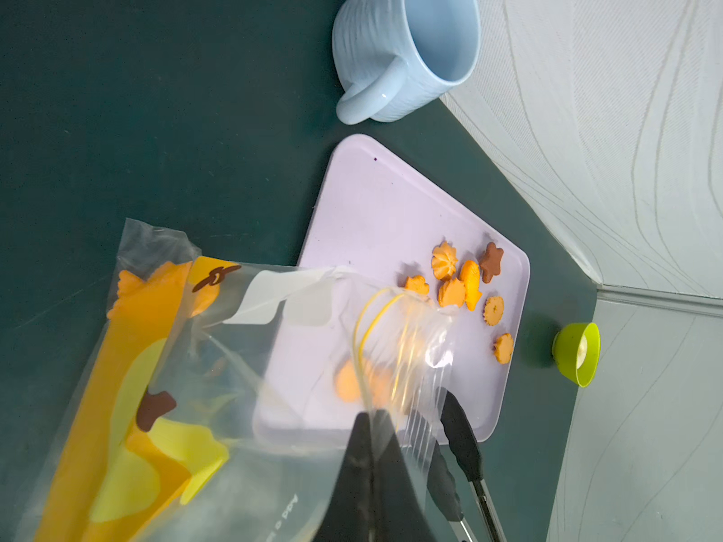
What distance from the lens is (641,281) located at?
63.4 centimetres

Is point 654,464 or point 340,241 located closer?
point 340,241

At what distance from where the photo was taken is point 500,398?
1.516ft

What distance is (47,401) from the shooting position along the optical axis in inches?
7.22

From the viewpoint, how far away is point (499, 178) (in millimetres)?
425

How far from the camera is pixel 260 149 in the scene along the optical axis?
0.773 feet

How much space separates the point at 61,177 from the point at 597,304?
0.95 metres

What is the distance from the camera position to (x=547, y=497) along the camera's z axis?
0.62 meters

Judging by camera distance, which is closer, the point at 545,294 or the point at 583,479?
the point at 545,294

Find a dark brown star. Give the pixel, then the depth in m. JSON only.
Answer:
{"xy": [490, 262], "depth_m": 0.401}

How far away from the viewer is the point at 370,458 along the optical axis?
7.6cm

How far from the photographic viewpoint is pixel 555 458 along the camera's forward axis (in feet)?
2.06

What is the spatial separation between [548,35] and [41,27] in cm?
34.5

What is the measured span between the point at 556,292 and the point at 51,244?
673 millimetres

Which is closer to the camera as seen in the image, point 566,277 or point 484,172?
point 484,172

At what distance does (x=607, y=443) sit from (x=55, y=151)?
37.19 inches

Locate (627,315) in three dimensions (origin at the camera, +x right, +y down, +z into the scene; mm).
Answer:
(623, 96, 694)

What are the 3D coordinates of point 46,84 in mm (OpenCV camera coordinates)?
(-172, -96, 168)

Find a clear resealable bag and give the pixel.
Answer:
[270,366]
